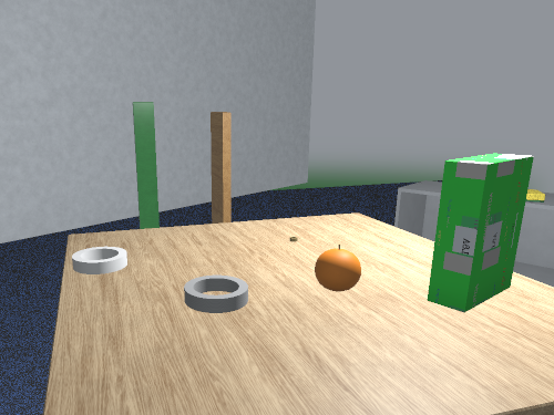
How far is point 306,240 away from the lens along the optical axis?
1.118 meters

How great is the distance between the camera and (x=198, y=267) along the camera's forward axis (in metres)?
0.907

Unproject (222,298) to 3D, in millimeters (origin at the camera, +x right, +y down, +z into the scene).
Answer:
(-85, 141, 700)

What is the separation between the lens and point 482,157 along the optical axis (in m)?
0.782

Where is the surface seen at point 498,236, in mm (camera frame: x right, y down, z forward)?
(342, 48, 776)

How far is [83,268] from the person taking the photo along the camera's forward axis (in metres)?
0.844

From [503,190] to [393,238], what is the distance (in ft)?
1.374

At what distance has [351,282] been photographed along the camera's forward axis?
2.573 feet

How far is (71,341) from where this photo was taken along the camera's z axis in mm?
591

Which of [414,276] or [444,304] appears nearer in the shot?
[444,304]

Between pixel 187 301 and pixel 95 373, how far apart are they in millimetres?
218

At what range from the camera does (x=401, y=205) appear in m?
2.120

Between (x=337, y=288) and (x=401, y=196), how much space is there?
1399 millimetres

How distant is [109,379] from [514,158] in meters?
0.669

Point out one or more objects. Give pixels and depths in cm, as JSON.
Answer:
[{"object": "box", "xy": [478, 228], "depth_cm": 71.8}]

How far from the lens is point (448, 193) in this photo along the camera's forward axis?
74.1cm
